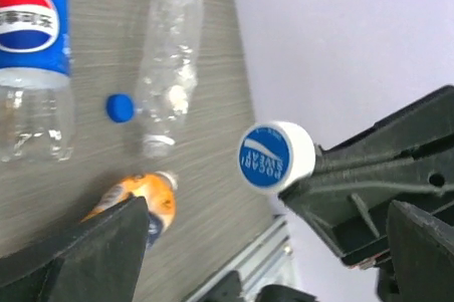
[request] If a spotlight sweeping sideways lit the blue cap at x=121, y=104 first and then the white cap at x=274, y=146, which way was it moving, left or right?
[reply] right
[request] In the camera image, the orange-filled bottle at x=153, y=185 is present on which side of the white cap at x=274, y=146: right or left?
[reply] left
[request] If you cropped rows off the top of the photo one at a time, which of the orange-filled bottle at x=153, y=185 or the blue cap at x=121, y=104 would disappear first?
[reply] the blue cap
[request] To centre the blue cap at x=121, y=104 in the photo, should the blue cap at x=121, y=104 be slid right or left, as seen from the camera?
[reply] right
